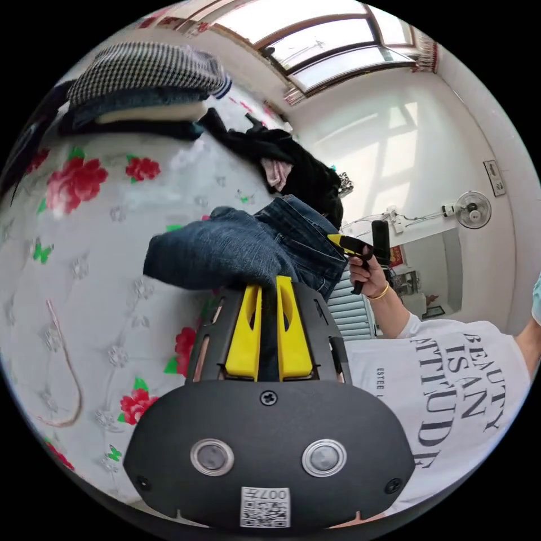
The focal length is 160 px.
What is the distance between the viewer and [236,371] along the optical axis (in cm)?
6.0

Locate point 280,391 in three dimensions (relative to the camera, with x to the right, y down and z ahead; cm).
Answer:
(0.3, 4.2, 4.8)

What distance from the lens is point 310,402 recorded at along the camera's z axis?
0.145ft

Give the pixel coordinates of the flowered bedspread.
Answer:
[102, 236]

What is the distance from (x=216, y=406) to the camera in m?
0.042

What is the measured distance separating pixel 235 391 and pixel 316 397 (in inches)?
1.16

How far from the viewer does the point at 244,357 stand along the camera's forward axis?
0.215 ft

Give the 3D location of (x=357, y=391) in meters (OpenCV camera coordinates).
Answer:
(0.033, 0.045, 0.046)

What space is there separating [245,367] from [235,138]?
2.203 ft

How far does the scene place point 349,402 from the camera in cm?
4.3

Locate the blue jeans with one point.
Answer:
(248, 248)

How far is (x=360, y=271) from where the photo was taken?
295 mm

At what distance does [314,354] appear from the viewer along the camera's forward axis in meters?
0.067

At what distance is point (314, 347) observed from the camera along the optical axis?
70 mm

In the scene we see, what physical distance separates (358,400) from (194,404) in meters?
0.060
